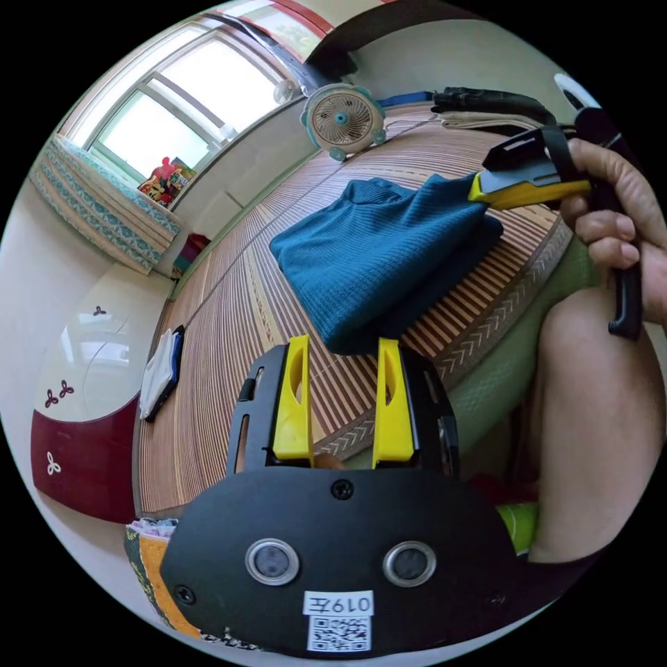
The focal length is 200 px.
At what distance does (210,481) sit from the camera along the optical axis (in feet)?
1.207

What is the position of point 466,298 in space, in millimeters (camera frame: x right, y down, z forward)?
(190, -59, 248)

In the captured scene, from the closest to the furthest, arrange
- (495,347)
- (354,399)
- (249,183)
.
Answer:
1. (495,347)
2. (354,399)
3. (249,183)

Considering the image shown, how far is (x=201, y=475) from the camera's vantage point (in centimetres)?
39.5

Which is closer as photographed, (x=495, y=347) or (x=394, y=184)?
(x=495, y=347)

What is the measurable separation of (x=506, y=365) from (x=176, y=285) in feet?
10.845

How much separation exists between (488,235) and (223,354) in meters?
0.709

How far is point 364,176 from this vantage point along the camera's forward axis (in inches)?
22.06

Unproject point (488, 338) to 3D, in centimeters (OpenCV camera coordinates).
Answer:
(20.2, 0.0, 21.5)

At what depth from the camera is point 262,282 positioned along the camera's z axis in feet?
1.917

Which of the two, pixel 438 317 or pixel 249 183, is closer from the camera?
pixel 438 317

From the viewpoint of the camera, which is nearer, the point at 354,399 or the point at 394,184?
the point at 354,399

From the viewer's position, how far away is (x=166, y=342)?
0.916 metres

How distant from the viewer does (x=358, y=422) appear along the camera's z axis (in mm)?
271

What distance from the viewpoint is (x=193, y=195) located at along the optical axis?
5.235 feet

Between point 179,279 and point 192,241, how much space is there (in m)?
0.670

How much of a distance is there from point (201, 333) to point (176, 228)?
86.91 inches

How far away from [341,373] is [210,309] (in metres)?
0.805

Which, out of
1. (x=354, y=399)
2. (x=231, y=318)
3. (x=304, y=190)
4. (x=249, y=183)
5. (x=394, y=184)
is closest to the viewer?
(x=354, y=399)

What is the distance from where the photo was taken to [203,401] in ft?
1.698

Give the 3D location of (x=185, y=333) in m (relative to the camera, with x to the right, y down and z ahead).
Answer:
(-0.919, -0.034, 0.973)

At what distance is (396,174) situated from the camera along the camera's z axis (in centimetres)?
46.3

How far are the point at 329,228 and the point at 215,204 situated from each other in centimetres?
243.3
